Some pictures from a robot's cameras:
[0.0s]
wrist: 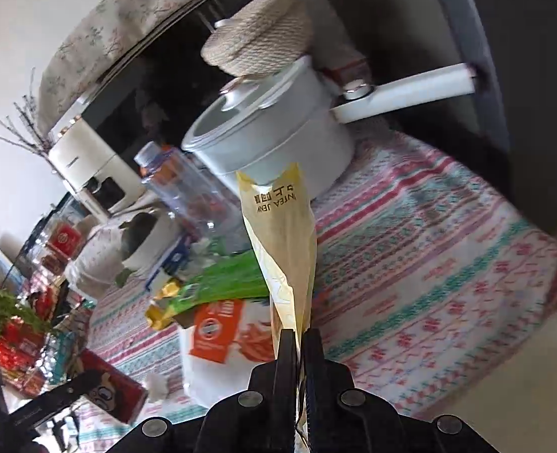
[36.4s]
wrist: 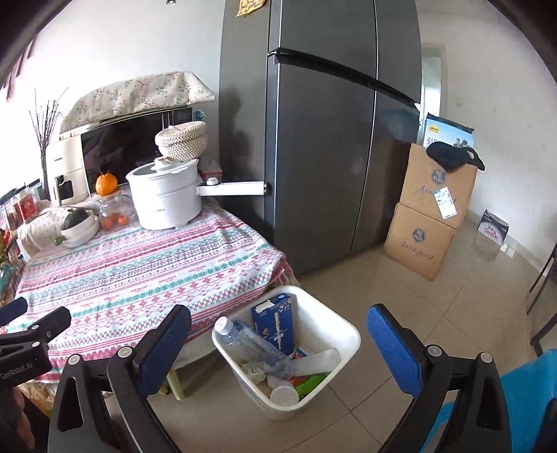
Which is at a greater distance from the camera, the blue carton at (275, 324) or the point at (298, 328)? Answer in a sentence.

Ranking the blue carton at (275, 324) and the point at (298, 328) by depth, the farther comes out as the point at (298, 328).

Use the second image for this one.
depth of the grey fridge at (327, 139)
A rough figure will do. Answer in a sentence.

The depth of the grey fridge at (327, 139) is 60 centimeters.

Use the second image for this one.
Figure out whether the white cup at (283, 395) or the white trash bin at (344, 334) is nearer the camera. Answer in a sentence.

Between the white trash bin at (344, 334) and the white cup at (283, 395), the one more in the foreground is the white cup.

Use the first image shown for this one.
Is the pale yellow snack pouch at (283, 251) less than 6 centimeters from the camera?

no

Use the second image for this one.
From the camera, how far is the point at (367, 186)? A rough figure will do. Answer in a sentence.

Judging by eye, the point at (367, 186) is 81 centimeters from the camera.

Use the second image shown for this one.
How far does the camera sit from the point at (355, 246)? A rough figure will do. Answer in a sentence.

Measured from the camera, the point at (355, 246) is 98 centimeters away.

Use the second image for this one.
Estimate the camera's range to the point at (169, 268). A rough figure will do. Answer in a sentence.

Judging by eye, the point at (169, 268) is 44 centimeters from the camera.

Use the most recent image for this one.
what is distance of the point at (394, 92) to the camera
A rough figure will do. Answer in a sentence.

Measured from the camera, the point at (394, 92) is 65 centimeters away.

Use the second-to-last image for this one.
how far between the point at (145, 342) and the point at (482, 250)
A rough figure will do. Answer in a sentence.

As the crow flies, the point at (145, 342) to the point at (482, 250) is 54 centimeters.

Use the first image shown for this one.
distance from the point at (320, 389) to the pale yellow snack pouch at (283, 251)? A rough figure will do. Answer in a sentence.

From the point at (320, 389) to the pale yellow snack pouch at (283, 251) it is 6 centimeters.

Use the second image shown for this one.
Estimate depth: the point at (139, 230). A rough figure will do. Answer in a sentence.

In camera coordinates, the point at (139, 230) has a depth of 57 centimeters.

